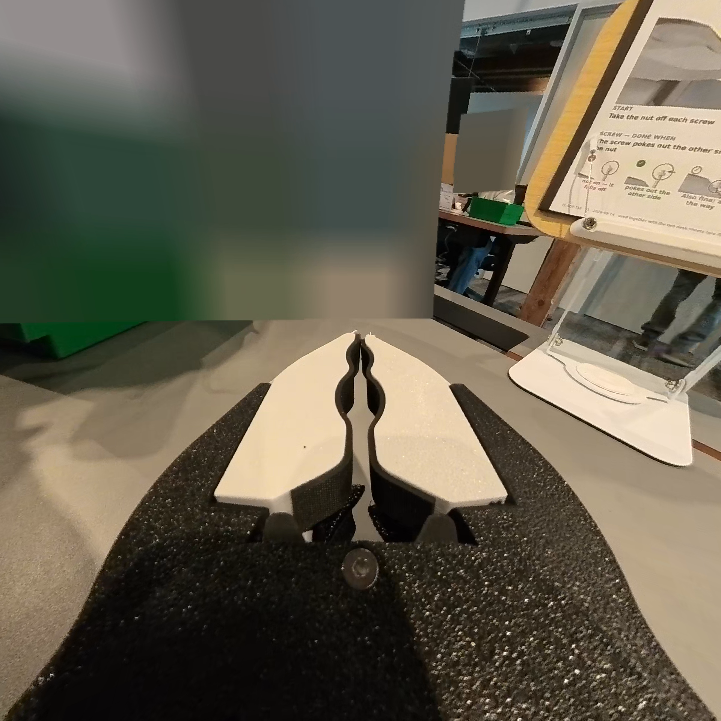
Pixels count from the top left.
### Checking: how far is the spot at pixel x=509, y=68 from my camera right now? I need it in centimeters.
about 346.0 cm

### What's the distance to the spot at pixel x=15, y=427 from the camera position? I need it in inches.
about 7.3 in

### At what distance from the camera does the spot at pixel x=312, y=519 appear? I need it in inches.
about 2.8 in

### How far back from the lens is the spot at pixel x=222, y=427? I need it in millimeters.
about 79 mm

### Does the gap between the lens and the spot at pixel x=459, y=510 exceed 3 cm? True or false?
true

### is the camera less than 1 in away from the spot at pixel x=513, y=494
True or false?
false

